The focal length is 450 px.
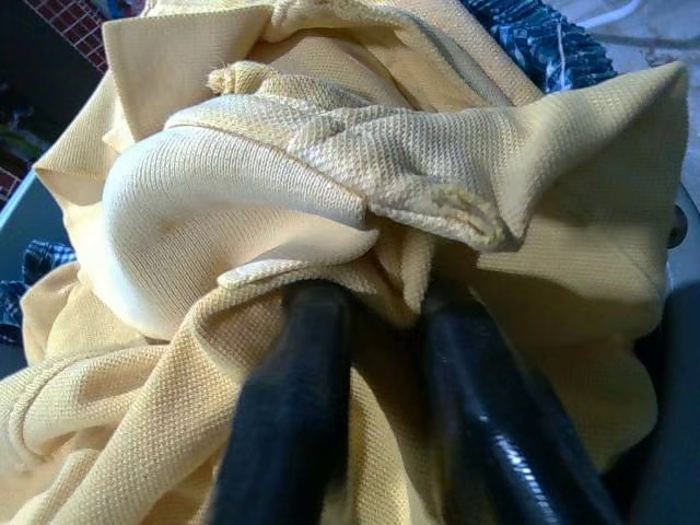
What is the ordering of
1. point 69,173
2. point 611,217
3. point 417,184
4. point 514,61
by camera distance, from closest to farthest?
point 417,184, point 611,217, point 514,61, point 69,173

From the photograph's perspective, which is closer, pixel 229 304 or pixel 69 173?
pixel 229 304

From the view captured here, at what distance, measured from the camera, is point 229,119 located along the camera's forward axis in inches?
3.11

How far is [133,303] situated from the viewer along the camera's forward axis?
110mm

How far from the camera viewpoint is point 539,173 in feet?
0.242

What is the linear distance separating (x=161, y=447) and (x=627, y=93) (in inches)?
4.32

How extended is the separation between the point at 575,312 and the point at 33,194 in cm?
36.4

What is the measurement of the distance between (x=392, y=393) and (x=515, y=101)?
93 millimetres

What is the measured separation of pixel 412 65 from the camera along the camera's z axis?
4.95 inches

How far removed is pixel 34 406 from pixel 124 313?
30 millimetres

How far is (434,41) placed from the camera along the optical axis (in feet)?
0.410

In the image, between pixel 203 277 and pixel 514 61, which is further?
pixel 514 61

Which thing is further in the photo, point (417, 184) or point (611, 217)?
point (611, 217)

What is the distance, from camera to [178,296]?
0.103 meters

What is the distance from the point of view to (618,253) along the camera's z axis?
94 millimetres

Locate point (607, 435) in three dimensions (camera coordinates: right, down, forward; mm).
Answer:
(54, 36, 93)

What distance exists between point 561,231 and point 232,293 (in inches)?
2.65

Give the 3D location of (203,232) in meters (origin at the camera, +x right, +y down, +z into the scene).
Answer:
(-0.032, -0.007, 0.094)

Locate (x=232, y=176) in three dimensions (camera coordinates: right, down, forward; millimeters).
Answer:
(-22, -16, 81)

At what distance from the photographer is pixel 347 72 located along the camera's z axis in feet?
0.387

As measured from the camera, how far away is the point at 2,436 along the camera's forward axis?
0.111 meters

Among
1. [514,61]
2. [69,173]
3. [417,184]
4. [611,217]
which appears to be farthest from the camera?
[69,173]

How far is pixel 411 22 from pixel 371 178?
0.255ft
